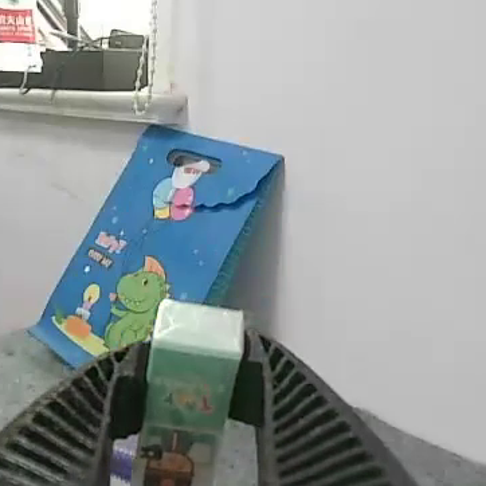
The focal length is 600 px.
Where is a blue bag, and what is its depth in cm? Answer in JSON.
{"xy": [157, 249], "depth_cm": 58.8}
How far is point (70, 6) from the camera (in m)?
0.96
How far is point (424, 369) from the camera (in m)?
0.50
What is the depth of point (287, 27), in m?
0.55
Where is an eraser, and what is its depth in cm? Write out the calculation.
Location: (184, 450)
Edges: (141, 427), (220, 438)
Span in the image = √((220 − 141)² + (438 − 427)²) = 80 px
Physical span ≈ 1.5 cm
Distance from the camera = focal length × physical span / span in the image = 600 × 1.5 / 80 = 11.2 cm
